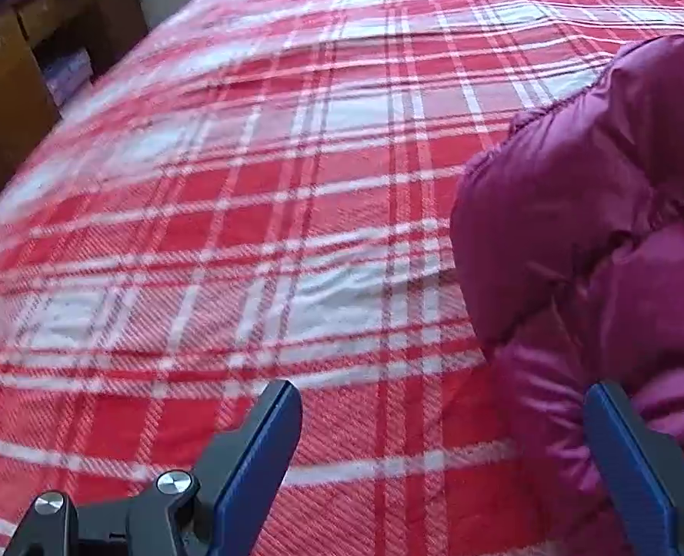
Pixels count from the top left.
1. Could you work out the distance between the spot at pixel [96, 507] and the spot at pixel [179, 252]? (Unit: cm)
18.2 centimetres
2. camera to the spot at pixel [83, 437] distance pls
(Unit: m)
0.196 metres
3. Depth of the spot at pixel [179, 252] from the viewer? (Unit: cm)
24.6 centimetres
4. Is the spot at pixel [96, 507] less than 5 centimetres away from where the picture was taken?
No
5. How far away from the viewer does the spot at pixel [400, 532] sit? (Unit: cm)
15.0 centimetres
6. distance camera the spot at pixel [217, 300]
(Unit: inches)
8.6 inches
